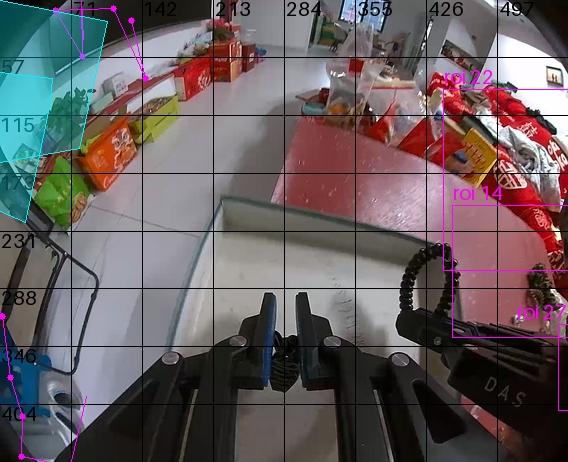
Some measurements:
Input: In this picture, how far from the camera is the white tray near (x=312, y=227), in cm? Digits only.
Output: 16.9
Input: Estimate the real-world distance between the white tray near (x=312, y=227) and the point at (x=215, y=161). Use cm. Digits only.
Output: 102.4
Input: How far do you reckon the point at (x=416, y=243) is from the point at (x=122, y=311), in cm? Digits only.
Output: 87.2
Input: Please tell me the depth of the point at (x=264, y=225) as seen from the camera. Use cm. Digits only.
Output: 17.2
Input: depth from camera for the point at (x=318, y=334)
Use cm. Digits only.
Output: 8.8
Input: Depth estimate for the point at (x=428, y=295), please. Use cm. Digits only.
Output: 16.8
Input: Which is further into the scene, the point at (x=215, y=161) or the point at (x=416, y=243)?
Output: point at (x=215, y=161)
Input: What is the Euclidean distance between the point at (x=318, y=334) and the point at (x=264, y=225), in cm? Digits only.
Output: 10.5
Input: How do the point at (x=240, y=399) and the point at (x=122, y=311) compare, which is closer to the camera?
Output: point at (x=240, y=399)
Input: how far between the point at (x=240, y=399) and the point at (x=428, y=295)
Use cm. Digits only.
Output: 17.9
